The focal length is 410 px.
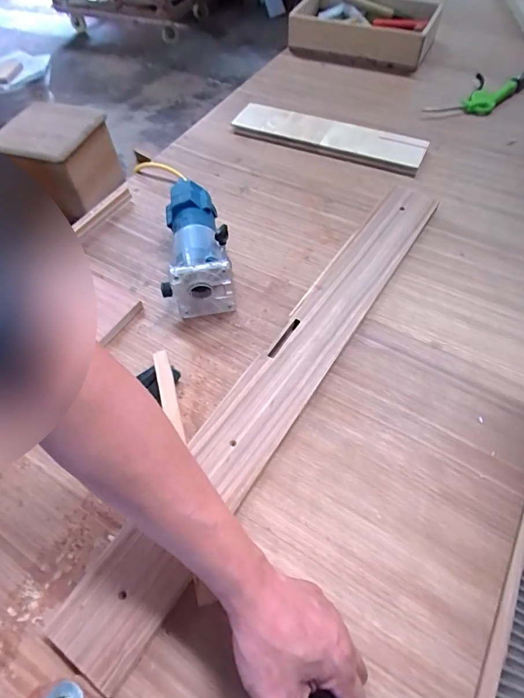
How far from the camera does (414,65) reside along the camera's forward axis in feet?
2.90

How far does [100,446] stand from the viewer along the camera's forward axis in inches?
11.66

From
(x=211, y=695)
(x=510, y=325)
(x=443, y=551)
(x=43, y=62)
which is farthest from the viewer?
(x=43, y=62)

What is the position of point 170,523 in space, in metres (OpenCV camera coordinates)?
(-0.069, 0.132, 0.307)

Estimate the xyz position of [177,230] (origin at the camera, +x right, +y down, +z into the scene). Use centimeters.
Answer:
(-11.8, -16.6, 57.0)

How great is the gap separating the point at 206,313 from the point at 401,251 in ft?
1.01

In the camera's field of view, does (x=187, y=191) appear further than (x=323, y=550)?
Yes

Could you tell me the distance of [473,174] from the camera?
720 millimetres

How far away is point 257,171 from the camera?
72.4cm

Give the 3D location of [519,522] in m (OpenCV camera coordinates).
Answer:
(0.264, 0.178, 0.417)

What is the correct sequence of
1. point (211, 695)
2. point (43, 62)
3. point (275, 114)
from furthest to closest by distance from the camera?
point (43, 62) → point (275, 114) → point (211, 695)

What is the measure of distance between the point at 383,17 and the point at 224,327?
0.85 meters

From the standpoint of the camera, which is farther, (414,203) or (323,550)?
(414,203)

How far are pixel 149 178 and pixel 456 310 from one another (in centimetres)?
56.0

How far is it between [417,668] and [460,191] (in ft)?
2.23

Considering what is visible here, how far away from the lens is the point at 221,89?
203.0 cm

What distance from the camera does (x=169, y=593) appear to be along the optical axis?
1.251ft

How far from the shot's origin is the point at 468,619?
37.5cm

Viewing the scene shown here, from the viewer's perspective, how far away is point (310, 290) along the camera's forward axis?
0.58 m

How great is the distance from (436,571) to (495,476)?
0.403 feet

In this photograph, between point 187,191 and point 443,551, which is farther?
point 187,191

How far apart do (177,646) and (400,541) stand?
0.767ft

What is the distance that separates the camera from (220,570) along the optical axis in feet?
1.01
